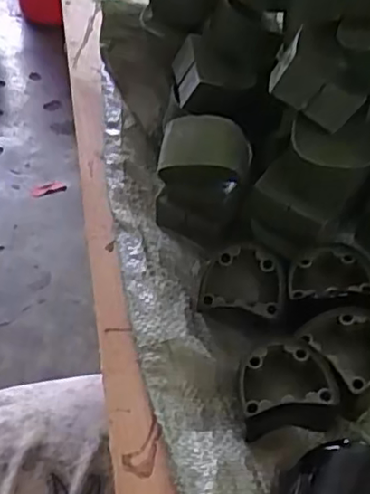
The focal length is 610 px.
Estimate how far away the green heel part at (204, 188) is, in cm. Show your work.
Opposite edges: (204, 115), (204, 246)
True size ≈ 7.5 cm
Apparent size = 246 - 115 = 131 px
Depth = focal length × true size / apparent size = 610 × 7.5 / 131 = 34.9 cm
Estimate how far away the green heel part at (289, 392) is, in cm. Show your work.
Opposite edges: (238, 392), (339, 392)
True size ≈ 5.0 cm
Apparent size = 339 - 238 = 101 px
Depth = focal length × true size / apparent size = 610 × 5.0 / 101 = 30.2 cm
